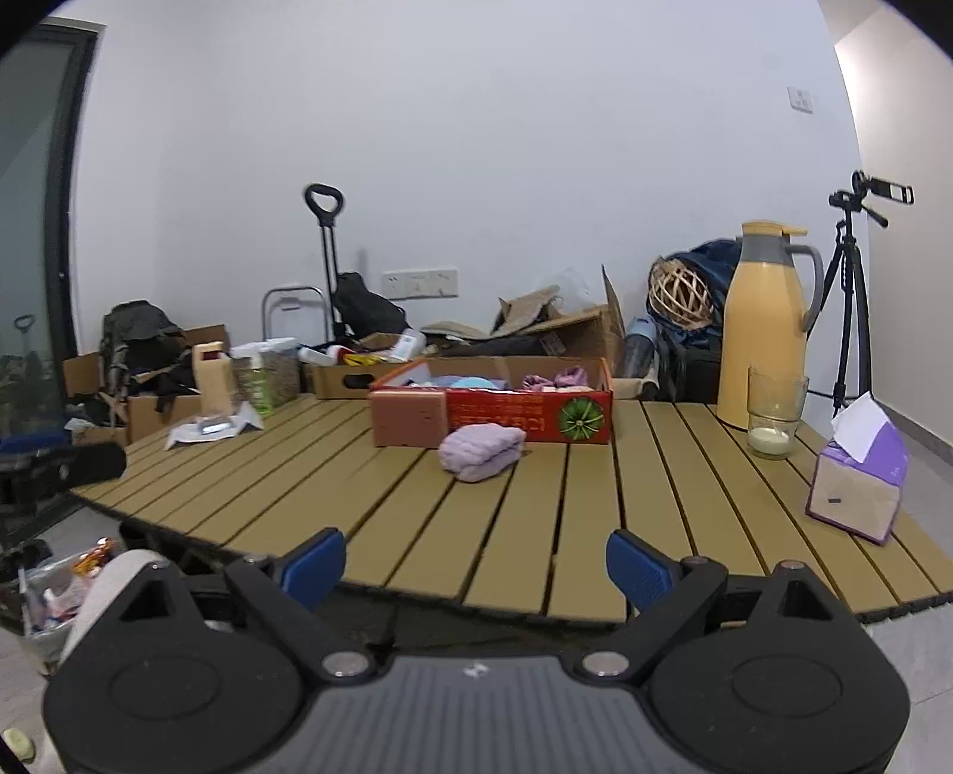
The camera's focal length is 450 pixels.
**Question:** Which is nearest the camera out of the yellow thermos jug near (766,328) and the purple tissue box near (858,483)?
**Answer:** The purple tissue box

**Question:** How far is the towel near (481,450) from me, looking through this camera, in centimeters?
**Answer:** 46.6 cm

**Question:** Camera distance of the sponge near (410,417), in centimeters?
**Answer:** 55.1 cm

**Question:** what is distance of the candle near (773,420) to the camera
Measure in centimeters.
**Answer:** 46.1 cm

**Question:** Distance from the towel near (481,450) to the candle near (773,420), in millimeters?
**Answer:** 363 mm

